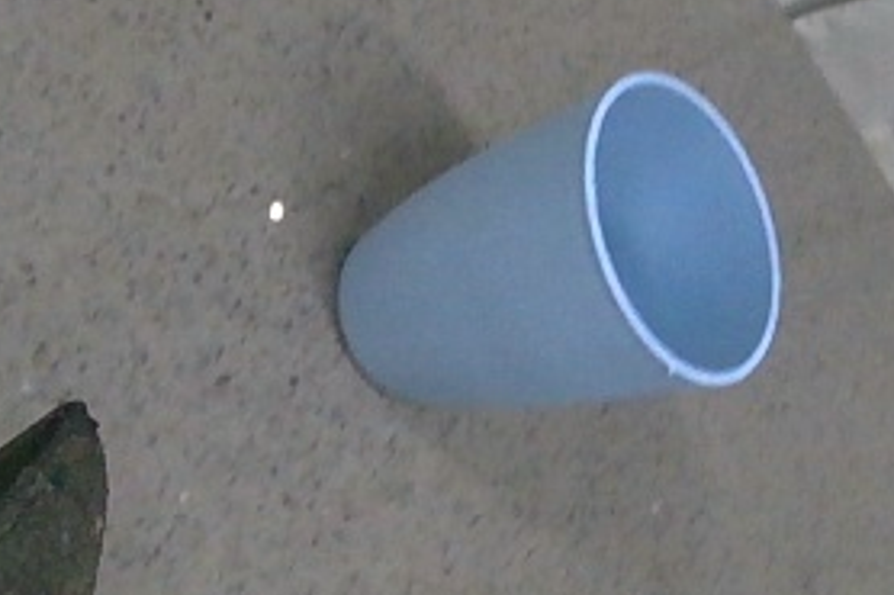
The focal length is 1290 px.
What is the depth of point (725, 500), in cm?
48.2
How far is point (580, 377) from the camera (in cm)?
31.0
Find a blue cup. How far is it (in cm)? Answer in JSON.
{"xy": [487, 287], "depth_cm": 31.1}
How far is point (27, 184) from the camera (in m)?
0.301
